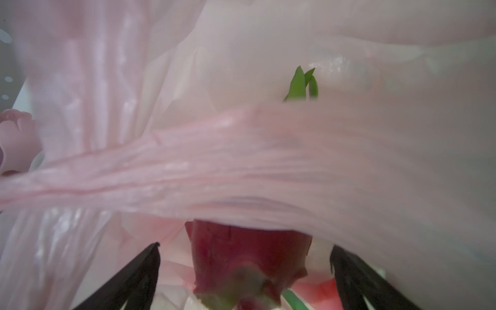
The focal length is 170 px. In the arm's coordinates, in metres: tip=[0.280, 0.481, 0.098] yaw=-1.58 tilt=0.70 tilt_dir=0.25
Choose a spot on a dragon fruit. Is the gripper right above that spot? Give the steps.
Dragon fruit: at (248, 264)
Where the gripper would land: (245, 252)
Gap right in the image ≈ 0.003 m
Gap up in the image ≈ -0.005 m
Image right, in the arm's axes = (cos(yaw), sin(yaw)) = (cos(-1.58), sin(-1.58)) = (-0.009, -1.000)
Image up, in the arm's axes = (-sin(yaw), cos(yaw)) = (1.000, -0.009)
Move = gap right × image right + gap up × image up = 0.003 × (-0.009, -1.000) + (-0.005) × (1.000, -0.009) = (-0.005, -0.003) m
New position = tip + move = (0.280, 0.481) + (-0.005, -0.003) = (0.275, 0.478) m
Distance to move = √((-0.005)² + (-0.003)²) = 0.006 m
Lined up (within 0.02 m)? 0.006 < 0.02, so yes
